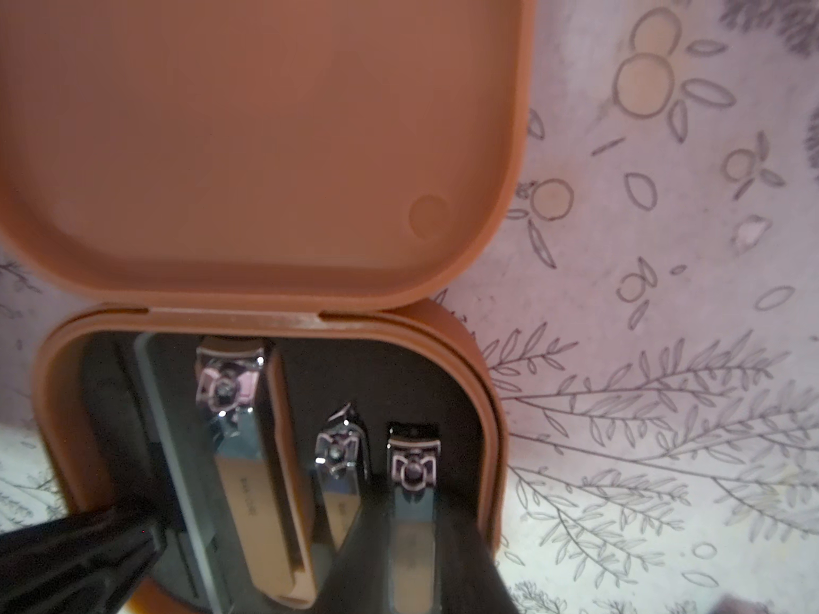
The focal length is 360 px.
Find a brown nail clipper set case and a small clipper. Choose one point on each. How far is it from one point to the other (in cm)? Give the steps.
Brown nail clipper set case: at (252, 169), depth ≈ 7.2 cm
Small clipper: at (340, 450), depth ≈ 8.8 cm
Difference in the image plane ≈ 6.0 cm
Depth difference = 8.8 − 7.2 = 1.6 cm
Distance = √(difference in the image plane² + depth difference²) = √(6.0² + 1.6²) = 6.2 cm
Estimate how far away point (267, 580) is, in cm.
10.3
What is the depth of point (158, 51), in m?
0.067
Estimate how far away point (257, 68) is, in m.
0.068
